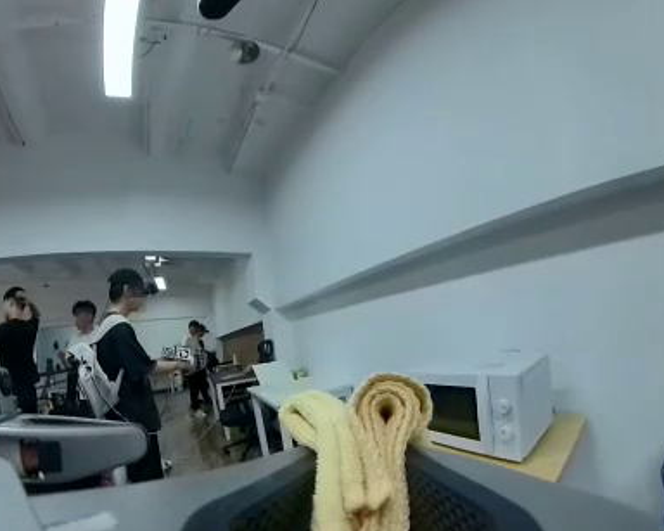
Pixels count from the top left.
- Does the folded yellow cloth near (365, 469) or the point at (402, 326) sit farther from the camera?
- The point at (402, 326) lies farther out.
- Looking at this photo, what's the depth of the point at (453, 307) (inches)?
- Maybe 47.3in.
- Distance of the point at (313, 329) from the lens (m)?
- That's 2.498m.
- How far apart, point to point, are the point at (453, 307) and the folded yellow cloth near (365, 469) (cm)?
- Roughly 128.9cm.
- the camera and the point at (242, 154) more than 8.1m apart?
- no
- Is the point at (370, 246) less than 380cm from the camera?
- yes
